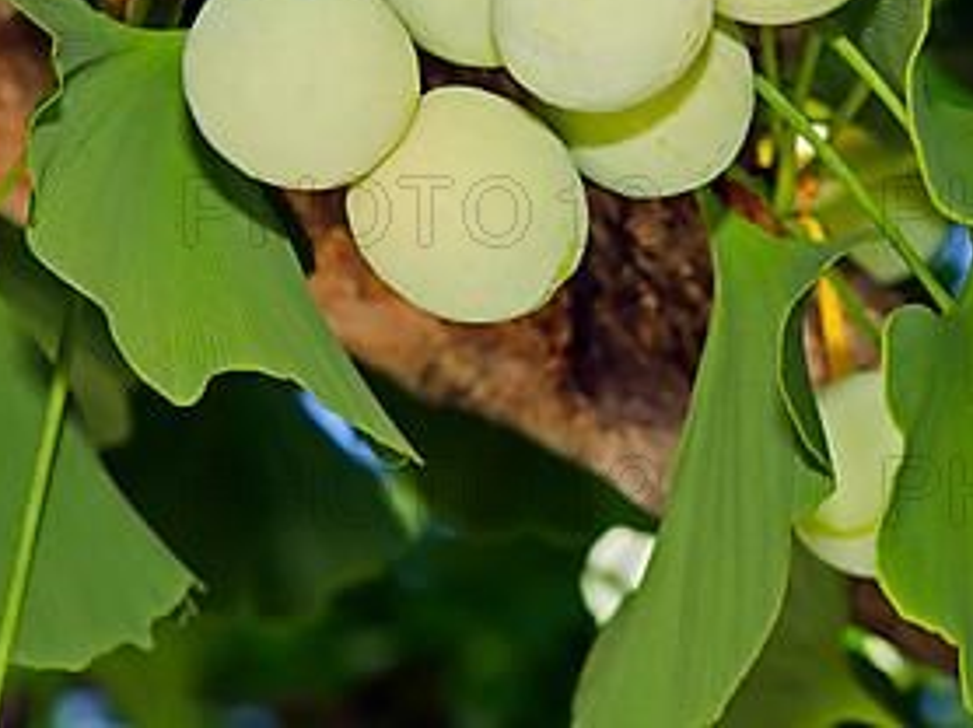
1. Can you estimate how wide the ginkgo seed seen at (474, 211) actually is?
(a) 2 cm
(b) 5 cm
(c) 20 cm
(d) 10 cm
a
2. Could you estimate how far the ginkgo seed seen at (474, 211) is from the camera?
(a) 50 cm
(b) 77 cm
a
